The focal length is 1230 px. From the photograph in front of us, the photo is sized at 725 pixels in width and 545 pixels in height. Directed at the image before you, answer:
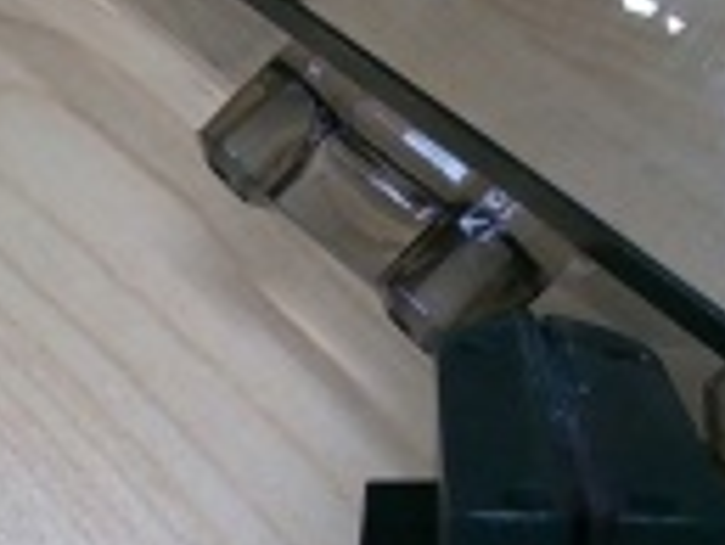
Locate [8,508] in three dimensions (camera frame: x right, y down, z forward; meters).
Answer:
(-0.036, 0.024, 0.125)

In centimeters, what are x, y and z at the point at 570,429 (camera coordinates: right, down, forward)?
(1.4, 1.1, 8.1)

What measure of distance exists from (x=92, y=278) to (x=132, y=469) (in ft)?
0.077

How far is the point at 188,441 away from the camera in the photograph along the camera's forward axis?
0.404 ft

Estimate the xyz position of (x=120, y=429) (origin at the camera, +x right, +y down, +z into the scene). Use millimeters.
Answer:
(-25, 16, 126)

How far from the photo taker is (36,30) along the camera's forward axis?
155 mm

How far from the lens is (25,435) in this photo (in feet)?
0.422

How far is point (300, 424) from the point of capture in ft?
0.396

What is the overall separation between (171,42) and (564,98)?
48 millimetres

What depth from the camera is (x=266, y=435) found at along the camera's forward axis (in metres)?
0.121

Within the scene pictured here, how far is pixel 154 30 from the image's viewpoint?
0.492 ft

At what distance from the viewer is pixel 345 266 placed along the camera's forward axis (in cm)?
12.7

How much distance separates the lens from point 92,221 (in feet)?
0.457

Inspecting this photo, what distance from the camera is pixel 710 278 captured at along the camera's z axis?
0.381ft
